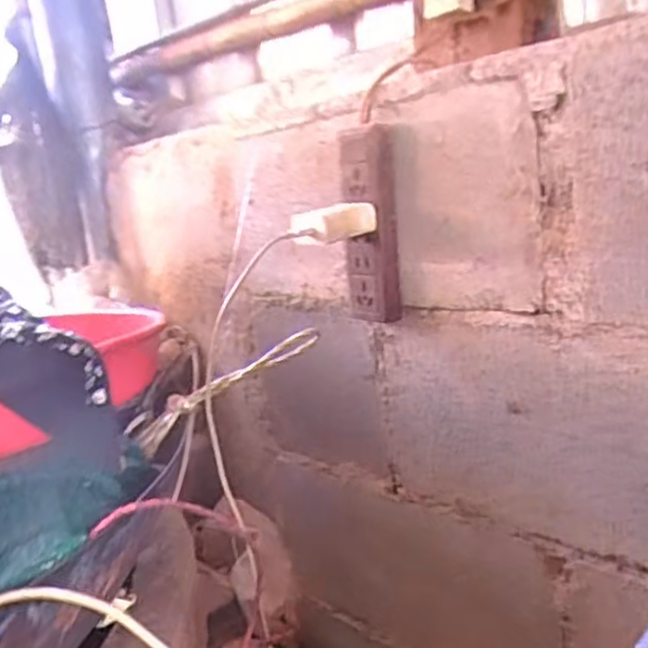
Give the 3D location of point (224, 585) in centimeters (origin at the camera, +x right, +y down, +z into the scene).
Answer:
(-14.2, 37.4, 97.8)

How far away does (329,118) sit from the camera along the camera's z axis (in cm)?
68.3

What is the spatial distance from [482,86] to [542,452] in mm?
298

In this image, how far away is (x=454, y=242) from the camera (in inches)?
23.23

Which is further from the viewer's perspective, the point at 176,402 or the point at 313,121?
the point at 313,121

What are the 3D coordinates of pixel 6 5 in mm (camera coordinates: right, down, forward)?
(-519, -521, 1115)

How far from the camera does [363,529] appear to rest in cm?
79.7

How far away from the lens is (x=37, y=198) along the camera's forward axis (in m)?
1.139

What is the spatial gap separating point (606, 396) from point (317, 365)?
0.332m

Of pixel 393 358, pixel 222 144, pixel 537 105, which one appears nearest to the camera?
pixel 537 105

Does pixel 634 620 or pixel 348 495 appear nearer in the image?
pixel 634 620

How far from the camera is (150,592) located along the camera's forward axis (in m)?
0.579

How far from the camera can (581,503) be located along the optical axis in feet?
1.820

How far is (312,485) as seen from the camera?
84.2cm

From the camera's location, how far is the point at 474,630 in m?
0.686

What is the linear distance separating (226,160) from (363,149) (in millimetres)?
414

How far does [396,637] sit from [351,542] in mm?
118

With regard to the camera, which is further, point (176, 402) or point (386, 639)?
point (386, 639)

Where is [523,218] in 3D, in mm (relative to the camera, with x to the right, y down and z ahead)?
(156, -83, 533)

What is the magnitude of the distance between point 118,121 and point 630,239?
1.052 metres

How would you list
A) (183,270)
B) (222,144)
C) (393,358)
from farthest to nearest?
(183,270), (222,144), (393,358)

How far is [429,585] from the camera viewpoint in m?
0.725

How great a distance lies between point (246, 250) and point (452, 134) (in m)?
0.344
